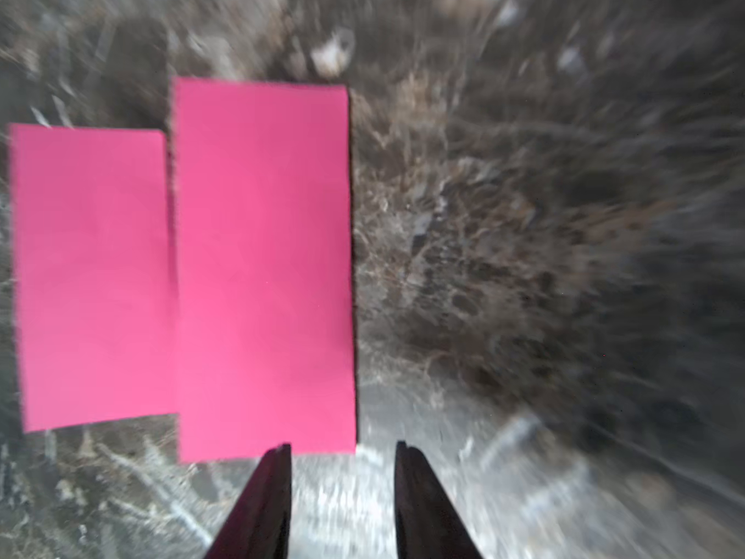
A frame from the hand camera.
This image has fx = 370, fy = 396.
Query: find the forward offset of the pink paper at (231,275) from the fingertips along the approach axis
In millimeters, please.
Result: 53mm
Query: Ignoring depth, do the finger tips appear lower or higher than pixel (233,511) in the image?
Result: higher
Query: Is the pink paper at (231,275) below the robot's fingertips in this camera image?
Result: no
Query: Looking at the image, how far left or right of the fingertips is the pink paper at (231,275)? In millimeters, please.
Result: left by 40mm
